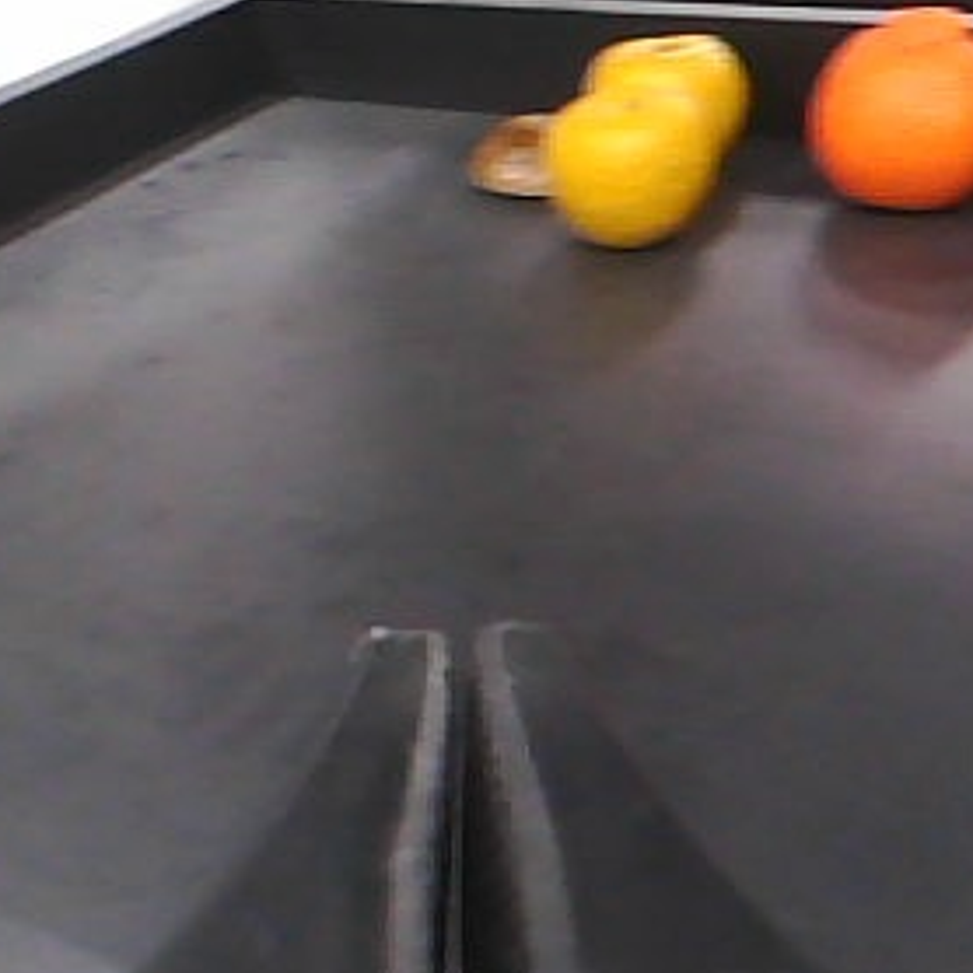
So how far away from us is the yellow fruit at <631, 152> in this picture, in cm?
I'd estimate 83.8 cm.
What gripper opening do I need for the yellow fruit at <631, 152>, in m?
About 0.085 m across.
